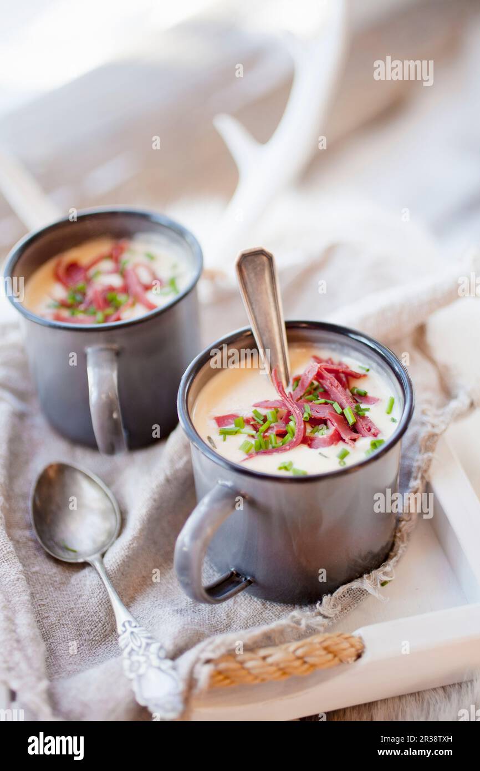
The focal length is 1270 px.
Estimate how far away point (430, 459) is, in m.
0.509
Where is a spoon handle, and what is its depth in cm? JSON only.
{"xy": [145, 660], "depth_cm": 44.6}
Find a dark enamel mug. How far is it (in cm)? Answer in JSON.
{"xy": [288, 509], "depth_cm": 44.4}
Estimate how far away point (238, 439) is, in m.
0.476
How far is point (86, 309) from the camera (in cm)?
55.4
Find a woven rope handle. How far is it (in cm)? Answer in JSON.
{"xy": [284, 660], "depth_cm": 43.6}
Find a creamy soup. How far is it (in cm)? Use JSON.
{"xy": [298, 415], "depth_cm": 47.5}
